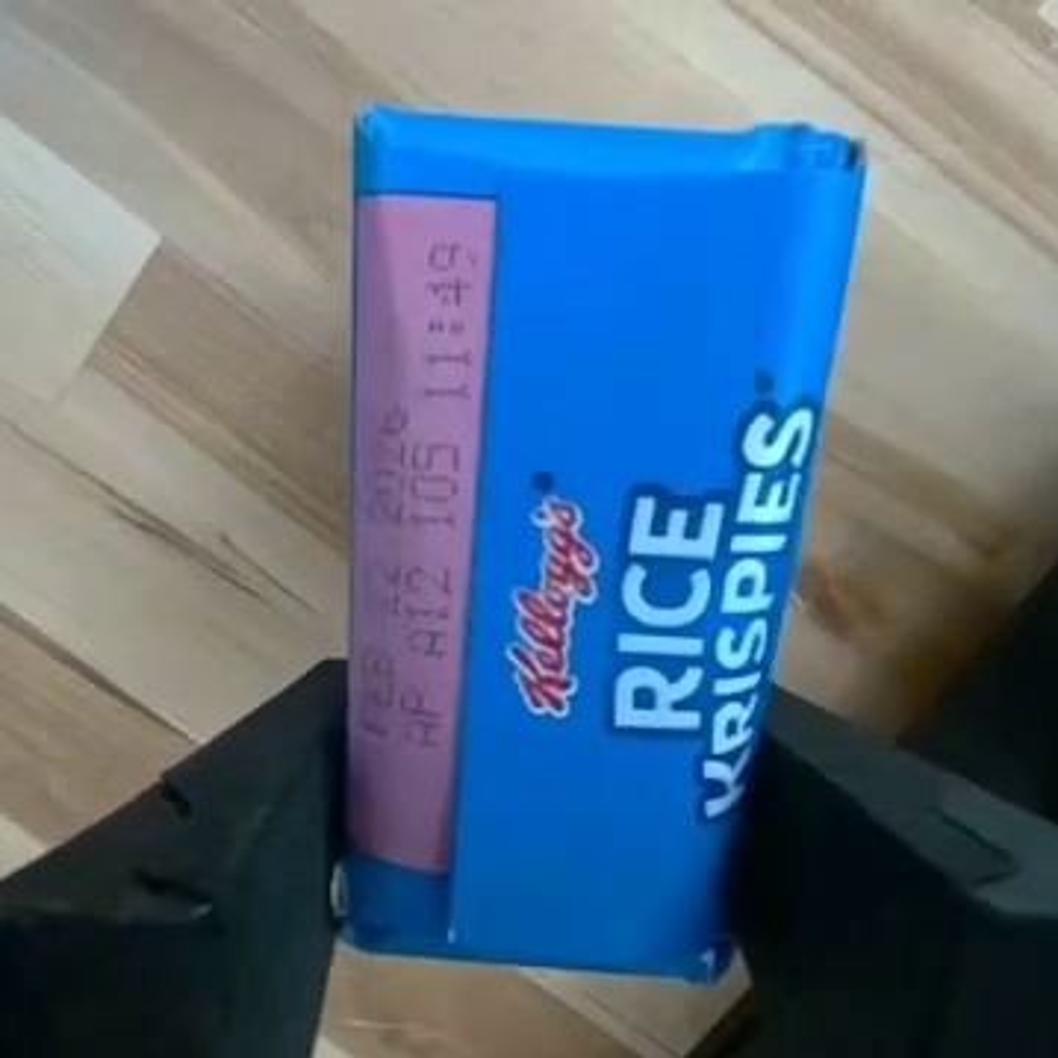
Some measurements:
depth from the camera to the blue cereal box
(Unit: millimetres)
72 mm
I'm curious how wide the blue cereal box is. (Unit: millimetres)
36 mm
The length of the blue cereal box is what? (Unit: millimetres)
71 mm
